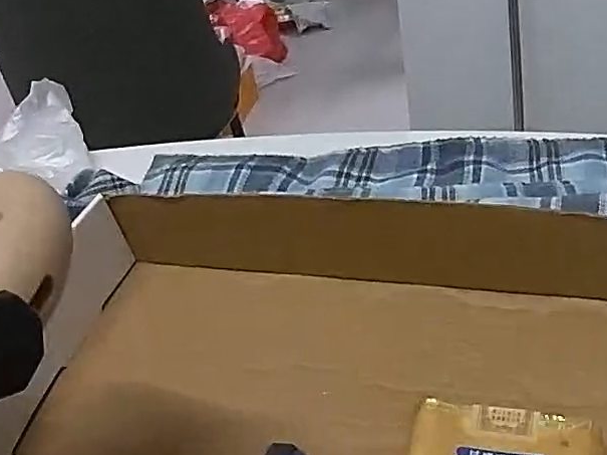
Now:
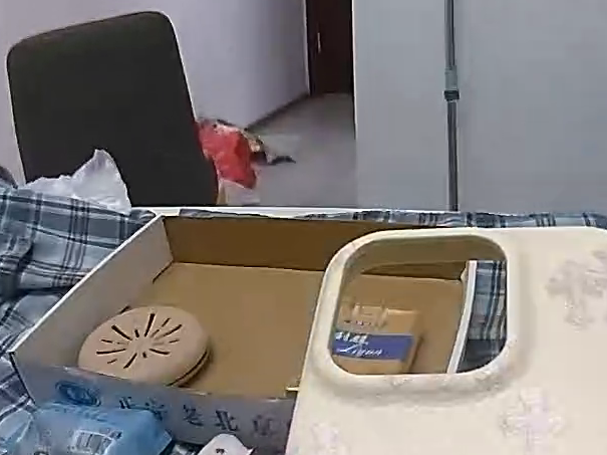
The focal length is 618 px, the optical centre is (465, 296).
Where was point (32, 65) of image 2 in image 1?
out of view
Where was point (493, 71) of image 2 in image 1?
out of view
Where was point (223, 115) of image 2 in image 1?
out of view
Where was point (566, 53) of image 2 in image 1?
out of view
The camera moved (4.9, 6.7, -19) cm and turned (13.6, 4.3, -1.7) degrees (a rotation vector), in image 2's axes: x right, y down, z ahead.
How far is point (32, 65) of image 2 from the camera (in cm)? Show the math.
In image 1: out of view, so can't triangulate
Estimated depth ≈ 85.8 cm
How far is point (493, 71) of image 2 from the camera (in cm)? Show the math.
In image 1: out of view, so can't triangulate
Estimated depth ≈ 136.7 cm
